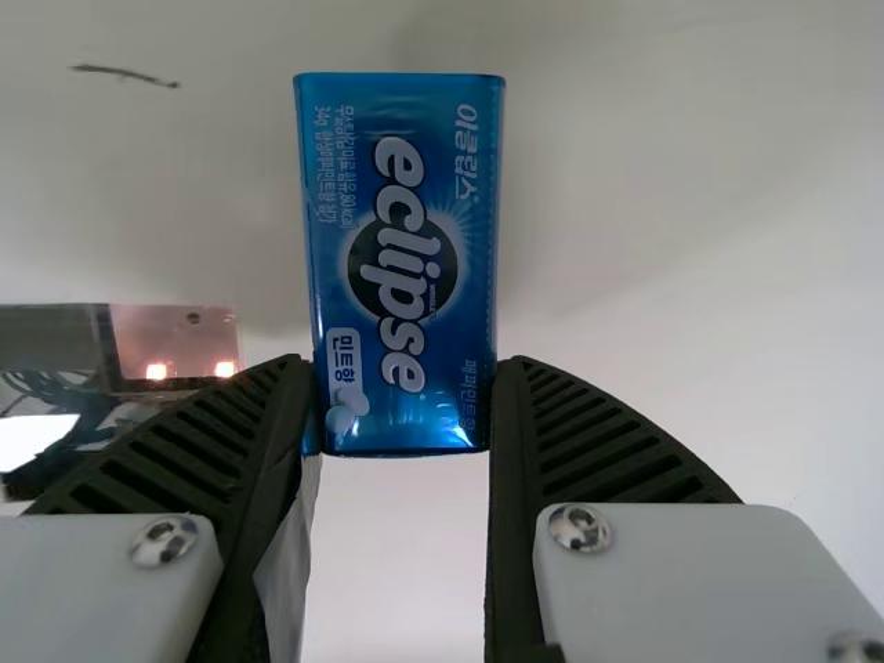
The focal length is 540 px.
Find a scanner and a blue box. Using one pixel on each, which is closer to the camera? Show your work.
Scanner: pixel (173, 340), depth ≈ 14.2 cm
Blue box: pixel (456, 264), depth ≈ 10.8 cm
Comparison: 10.8 < 14.2
Closer to the camera: blue box
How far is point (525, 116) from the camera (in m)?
0.132
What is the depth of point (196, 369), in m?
0.145
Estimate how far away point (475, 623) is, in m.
0.190
